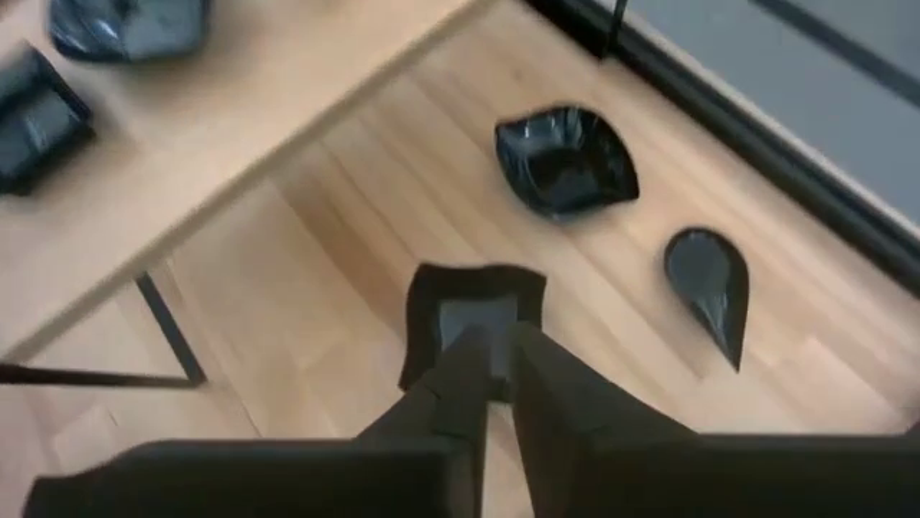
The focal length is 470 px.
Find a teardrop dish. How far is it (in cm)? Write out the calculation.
Position in the image: (707, 289)
Edges: (692, 313), (747, 271)
Size in the image = √((747 - 692)² + (313 - 271)²) = 69 px
True size ≈ 4.4 cm
Depth = focal length · true size / size in the image = 470 · 4.4 / 69 = 30.0 cm
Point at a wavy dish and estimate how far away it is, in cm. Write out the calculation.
Position in the image: (564, 160)
Edges: (505, 175), (622, 145)
Size in the image = √((622 - 505)² + (175 - 145)²) = 121 px
True size ≈ 8.3 cm
Depth = focal length · true size / size in the image = 470 · 8.3 / 121 = 32.2 cm
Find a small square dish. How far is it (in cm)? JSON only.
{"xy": [475, 308], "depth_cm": 31.7}
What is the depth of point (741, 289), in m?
0.291
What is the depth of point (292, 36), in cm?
22.6
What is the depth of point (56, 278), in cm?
20.3
